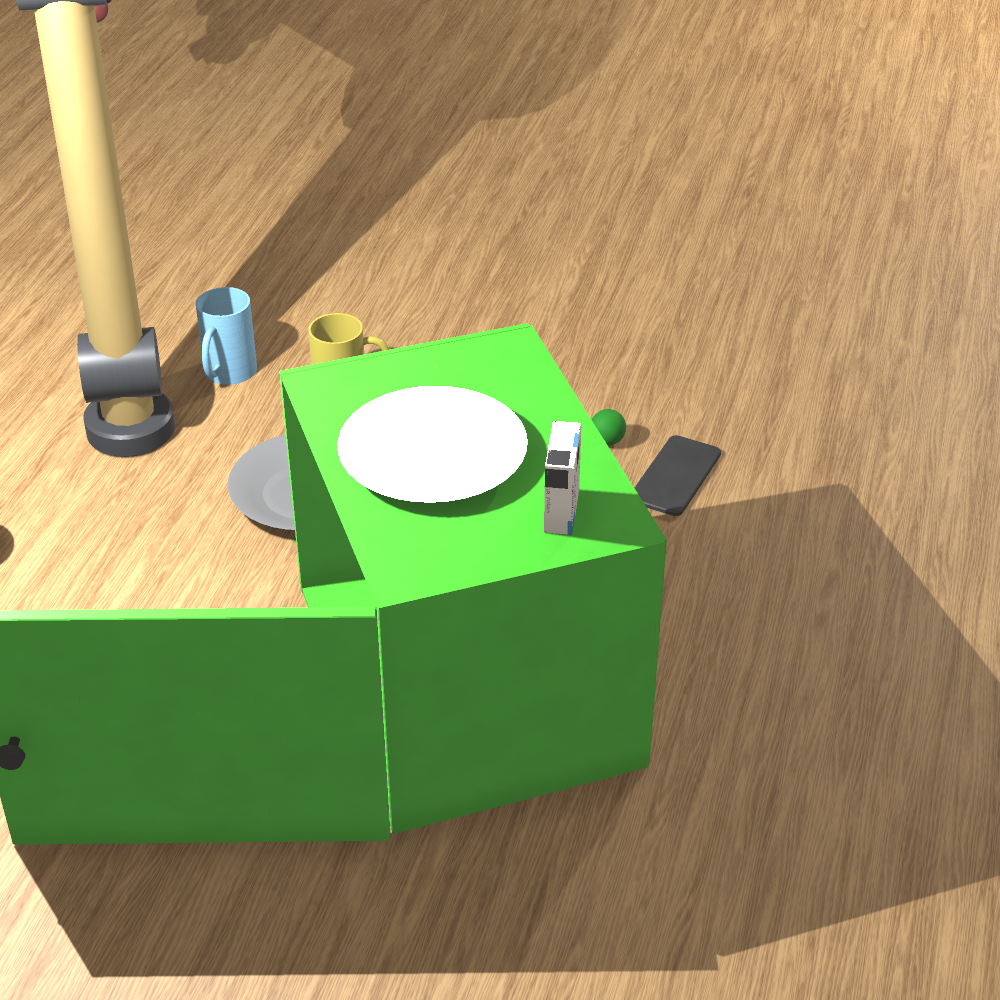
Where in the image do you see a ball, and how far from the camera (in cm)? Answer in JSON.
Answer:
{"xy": [610, 425], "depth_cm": 231.2}

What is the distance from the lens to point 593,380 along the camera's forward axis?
245.7 cm

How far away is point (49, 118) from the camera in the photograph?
119.79 inches

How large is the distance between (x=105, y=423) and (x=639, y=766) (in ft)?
2.85

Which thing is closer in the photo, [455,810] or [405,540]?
[405,540]

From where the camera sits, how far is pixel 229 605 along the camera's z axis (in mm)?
2110

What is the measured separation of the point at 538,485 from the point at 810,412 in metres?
0.73

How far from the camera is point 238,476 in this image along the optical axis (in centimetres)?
226.5

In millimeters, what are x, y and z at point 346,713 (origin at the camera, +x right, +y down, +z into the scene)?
(-147, 204, 1713)

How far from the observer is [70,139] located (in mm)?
2093

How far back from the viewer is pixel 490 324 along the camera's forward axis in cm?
256.2

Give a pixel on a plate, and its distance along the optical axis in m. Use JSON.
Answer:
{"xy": [432, 444], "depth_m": 1.823}

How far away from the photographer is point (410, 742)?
1.77 meters

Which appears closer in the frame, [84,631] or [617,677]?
[84,631]

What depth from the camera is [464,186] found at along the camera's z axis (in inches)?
112.76

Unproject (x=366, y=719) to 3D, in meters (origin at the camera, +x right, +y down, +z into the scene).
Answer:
(-0.128, 0.211, 1.719)

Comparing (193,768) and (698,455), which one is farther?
(698,455)

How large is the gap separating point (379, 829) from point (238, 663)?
0.27 metres

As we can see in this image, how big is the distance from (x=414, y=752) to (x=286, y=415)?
0.41m
